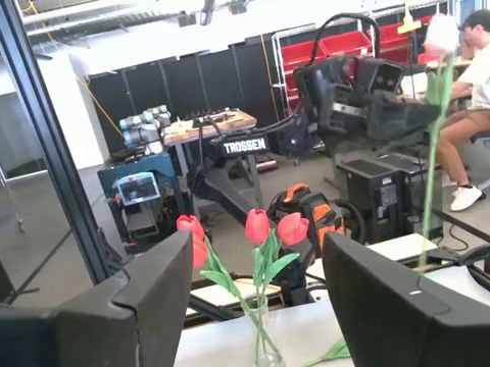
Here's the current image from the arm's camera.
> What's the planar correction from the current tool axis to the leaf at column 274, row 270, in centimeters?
right: 5.5 and down: 23.5
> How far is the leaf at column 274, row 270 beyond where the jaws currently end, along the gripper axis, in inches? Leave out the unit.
12.5
